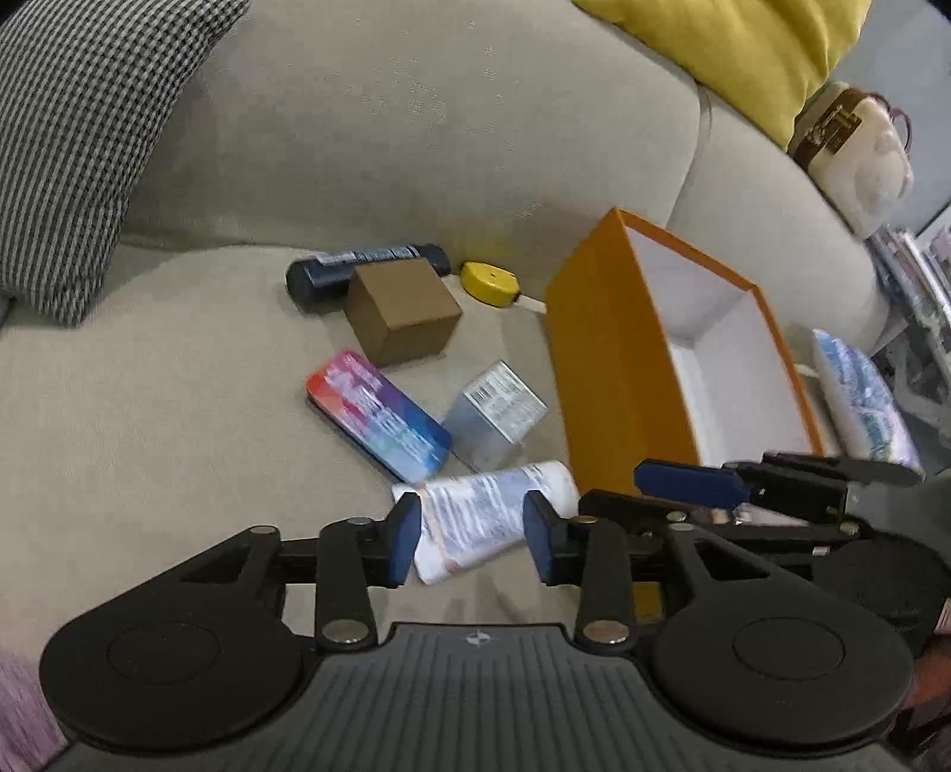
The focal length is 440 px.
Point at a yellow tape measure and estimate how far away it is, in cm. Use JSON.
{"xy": [490, 282], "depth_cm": 37.2}
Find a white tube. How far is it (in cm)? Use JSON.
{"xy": [493, 513], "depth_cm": 25.4}
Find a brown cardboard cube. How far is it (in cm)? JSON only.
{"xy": [401, 312], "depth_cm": 27.0}
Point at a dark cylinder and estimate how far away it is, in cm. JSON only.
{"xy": [323, 277], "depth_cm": 28.0}
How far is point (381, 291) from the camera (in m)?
0.27
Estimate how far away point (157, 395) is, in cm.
21.8
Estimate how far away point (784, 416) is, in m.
0.36
